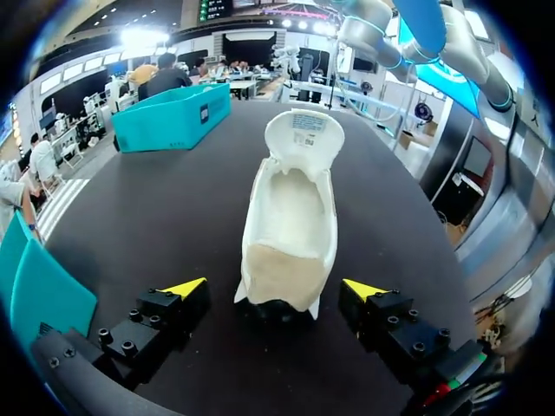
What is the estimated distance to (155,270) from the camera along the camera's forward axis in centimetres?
20.0

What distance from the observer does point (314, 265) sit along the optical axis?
10.7cm

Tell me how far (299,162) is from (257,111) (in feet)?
2.091

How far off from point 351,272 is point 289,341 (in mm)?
123

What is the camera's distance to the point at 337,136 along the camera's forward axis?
162mm

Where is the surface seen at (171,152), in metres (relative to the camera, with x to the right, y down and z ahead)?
(-0.283, -0.164, 0.421)

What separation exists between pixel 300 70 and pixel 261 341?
3.576 metres

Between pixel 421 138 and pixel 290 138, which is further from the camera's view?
pixel 421 138

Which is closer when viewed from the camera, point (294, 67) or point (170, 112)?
point (170, 112)

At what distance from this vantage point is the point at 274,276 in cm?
11.2

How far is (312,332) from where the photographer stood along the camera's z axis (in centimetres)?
17.0

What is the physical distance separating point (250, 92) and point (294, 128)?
232.0cm

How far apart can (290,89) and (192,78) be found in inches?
56.40

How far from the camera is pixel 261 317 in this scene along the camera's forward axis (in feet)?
0.589

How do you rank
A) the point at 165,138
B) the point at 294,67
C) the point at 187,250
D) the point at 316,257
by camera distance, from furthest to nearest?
the point at 294,67
the point at 165,138
the point at 187,250
the point at 316,257

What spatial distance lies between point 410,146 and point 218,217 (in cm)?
203.7

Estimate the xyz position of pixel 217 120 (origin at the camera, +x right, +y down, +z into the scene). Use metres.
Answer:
(-0.201, -0.319, 0.554)

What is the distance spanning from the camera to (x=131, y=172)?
35.4 cm

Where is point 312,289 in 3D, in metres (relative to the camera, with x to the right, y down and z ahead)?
(0.025, 0.052, 0.114)

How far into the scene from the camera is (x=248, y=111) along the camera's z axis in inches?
27.70

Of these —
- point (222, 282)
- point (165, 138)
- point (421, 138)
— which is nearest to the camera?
point (222, 282)

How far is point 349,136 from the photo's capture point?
583mm
